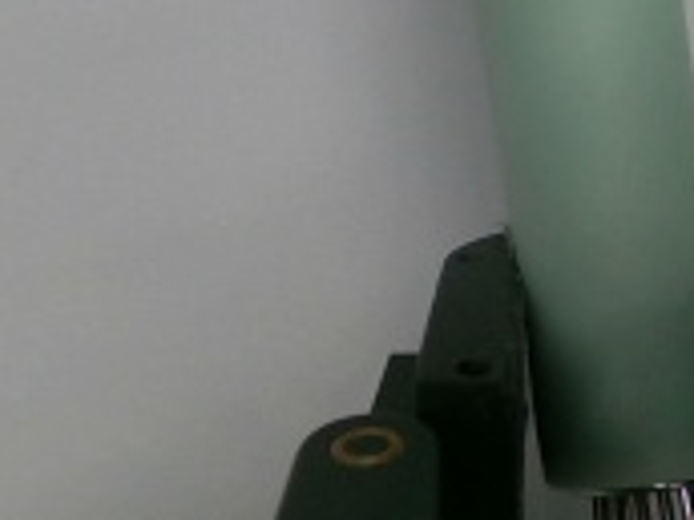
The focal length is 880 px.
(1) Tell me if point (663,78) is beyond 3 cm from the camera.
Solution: Yes.
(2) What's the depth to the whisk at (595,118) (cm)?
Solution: Roughly 7.9 cm.
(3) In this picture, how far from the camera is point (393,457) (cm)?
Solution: Roughly 7.0 cm.
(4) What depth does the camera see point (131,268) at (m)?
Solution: Roughly 0.129 m.
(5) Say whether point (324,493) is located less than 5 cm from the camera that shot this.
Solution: No.
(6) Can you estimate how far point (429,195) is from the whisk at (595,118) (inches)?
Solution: Roughly 1.9 in.
